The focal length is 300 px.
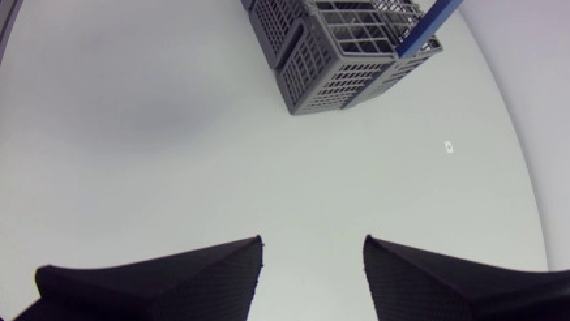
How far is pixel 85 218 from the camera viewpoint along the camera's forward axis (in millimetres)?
229

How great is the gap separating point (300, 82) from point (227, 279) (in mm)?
228

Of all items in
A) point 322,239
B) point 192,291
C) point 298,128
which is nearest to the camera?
point 192,291

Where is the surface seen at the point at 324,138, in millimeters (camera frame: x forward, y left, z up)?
(330, -44, 24)

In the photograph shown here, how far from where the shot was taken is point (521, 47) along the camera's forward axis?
0.450 meters

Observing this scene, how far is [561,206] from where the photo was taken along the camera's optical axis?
408mm

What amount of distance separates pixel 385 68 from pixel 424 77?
22.0 centimetres

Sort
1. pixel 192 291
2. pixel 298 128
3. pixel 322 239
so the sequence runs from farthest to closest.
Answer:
pixel 298 128 → pixel 322 239 → pixel 192 291

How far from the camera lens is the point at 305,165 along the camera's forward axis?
12.38 inches

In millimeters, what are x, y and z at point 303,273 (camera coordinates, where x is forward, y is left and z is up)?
(278, -16, -111)

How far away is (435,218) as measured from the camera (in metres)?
0.349

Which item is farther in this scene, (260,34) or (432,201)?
(432,201)

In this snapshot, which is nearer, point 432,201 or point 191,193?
point 191,193

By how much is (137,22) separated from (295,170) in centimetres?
26.2

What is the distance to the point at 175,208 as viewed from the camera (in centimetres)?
26.0

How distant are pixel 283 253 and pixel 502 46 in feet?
2.069

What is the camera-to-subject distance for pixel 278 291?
265mm

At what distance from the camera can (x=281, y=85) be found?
12.59 inches

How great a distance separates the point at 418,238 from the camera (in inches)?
13.05

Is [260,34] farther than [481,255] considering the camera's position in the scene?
No

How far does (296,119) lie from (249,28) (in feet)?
0.443

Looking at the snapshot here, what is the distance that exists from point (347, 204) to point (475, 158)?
0.265 metres

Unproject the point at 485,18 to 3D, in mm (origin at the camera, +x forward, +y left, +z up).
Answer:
(513, -454, 336)
